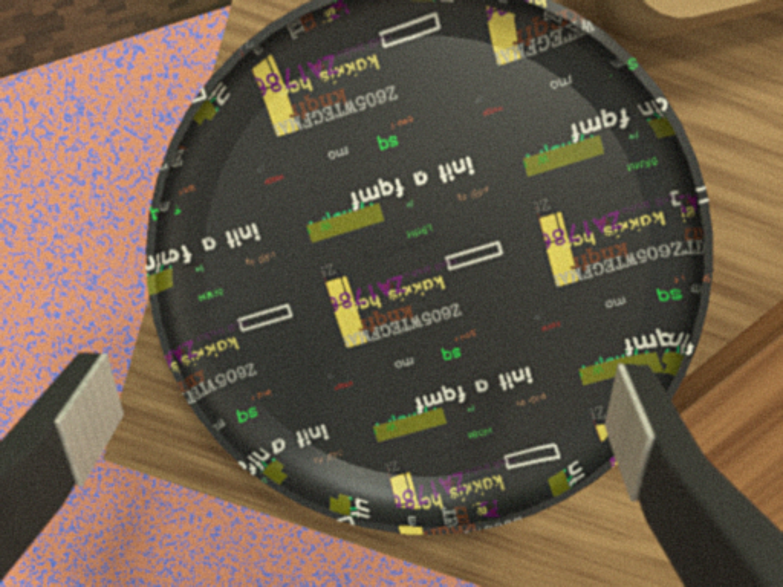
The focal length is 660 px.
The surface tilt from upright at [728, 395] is 90°.
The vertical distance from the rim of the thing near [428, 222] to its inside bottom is 0.5in.
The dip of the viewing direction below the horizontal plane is 79°.
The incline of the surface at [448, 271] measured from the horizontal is 0°.
